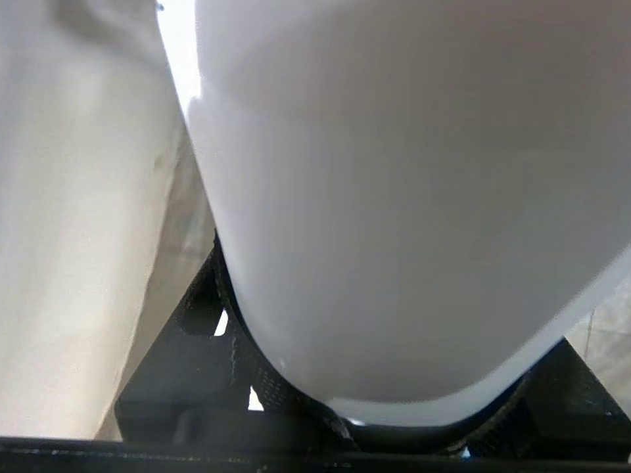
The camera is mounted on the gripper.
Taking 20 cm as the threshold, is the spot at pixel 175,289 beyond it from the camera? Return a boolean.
True
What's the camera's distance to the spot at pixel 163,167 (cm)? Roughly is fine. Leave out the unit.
50
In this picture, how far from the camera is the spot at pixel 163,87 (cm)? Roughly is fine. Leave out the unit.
48
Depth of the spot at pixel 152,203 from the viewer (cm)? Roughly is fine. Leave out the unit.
49
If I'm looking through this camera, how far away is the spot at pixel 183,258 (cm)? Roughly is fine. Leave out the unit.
52
